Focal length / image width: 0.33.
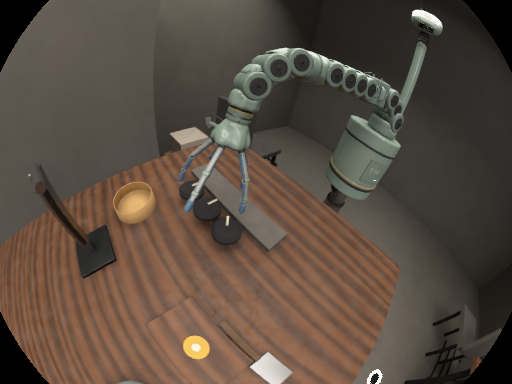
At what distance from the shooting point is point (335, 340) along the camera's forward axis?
29.8cm

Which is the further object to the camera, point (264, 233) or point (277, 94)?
point (277, 94)

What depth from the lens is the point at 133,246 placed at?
393 millimetres

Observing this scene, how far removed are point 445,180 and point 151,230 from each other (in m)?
3.87

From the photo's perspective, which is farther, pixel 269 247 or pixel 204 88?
pixel 204 88

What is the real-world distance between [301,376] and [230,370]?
0.17 m

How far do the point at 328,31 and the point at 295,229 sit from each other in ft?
12.37

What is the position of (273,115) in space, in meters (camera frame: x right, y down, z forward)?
(0.349, -1.527, 3.155)

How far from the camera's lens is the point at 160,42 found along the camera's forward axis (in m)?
1.05

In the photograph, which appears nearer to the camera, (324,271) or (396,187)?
(324,271)

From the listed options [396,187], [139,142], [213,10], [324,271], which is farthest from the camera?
[396,187]

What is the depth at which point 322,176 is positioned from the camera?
2.45 meters

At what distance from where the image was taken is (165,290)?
33.7cm

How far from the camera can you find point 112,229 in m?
0.41

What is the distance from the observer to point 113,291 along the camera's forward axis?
28.1 cm

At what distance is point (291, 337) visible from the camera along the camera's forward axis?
306 mm

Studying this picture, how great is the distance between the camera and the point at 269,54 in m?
0.27

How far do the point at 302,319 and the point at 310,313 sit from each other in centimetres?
2.9

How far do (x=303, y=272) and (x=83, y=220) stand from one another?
0.78 meters

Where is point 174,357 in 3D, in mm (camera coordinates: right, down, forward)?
(-179, 363, 214)

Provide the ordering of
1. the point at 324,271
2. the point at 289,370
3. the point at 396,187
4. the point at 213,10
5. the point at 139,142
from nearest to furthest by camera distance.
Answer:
the point at 289,370 < the point at 324,271 < the point at 139,142 < the point at 213,10 < the point at 396,187

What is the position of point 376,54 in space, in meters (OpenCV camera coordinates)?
(2.081, -2.375, 1.712)

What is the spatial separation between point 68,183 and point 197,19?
1.96 metres
